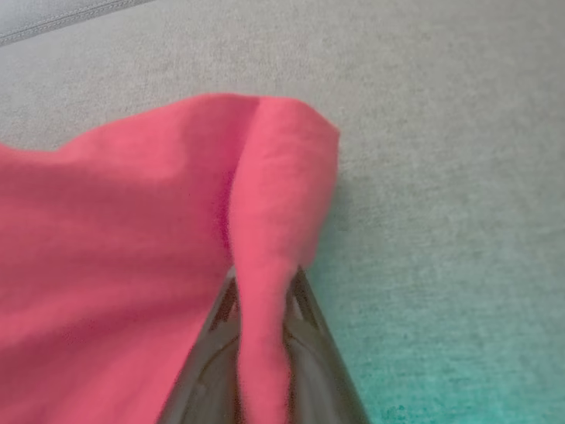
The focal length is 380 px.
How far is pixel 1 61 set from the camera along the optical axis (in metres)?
0.266

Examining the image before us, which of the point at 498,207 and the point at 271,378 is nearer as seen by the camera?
the point at 271,378

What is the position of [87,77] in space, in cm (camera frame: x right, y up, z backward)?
(-10.7, 7.4, -20.9)

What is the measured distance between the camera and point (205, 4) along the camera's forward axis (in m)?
0.259

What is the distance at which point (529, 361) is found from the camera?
8.8 cm

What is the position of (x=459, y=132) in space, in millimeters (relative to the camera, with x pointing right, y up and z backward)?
(59, 26, -133)

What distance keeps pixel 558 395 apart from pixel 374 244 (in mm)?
54

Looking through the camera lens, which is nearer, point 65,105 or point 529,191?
point 529,191

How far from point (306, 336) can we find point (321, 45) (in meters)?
0.153

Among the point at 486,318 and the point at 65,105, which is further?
the point at 65,105

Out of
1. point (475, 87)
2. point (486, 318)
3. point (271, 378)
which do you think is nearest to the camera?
point (271, 378)

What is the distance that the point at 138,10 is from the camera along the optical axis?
28.3cm

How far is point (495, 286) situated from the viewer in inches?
3.89

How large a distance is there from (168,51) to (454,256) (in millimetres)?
182

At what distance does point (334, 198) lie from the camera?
0.123 m

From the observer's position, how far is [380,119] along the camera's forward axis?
0.143 meters

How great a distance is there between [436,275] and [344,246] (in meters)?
0.026

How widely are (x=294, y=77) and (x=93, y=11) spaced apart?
0.442 meters

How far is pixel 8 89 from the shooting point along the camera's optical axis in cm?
22.2

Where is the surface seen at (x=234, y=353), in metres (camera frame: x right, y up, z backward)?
(-0.009, -0.028, -0.073)

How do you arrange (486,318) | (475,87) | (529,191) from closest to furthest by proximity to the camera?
(486,318)
(529,191)
(475,87)

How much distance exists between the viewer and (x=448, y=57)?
162 mm

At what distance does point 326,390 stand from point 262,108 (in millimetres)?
78
